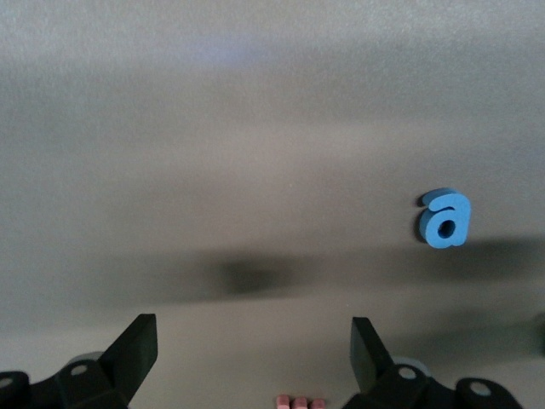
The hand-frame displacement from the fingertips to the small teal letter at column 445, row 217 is 101 mm right, 56 mm up and 16 mm forward.
